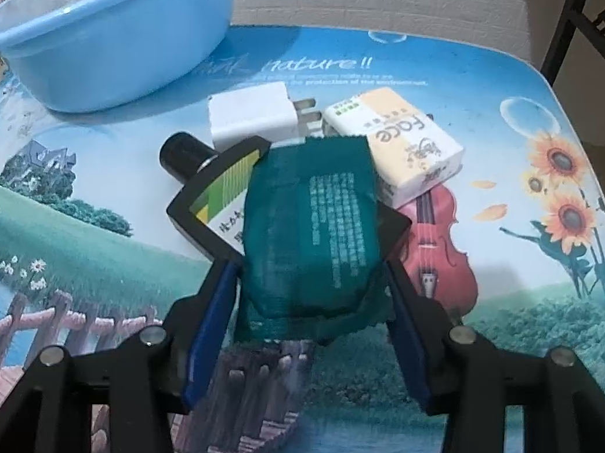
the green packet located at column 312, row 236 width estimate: 4.7 centimeters.
